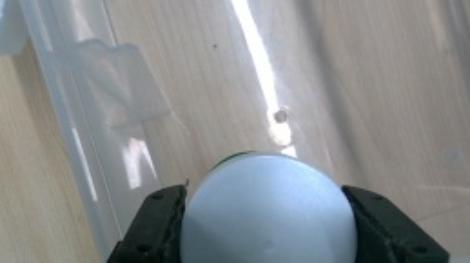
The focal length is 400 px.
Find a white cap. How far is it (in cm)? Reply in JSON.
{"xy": [269, 227], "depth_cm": 8.5}
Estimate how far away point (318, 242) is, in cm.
8.6
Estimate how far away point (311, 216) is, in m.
0.086
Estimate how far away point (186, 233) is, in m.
0.087
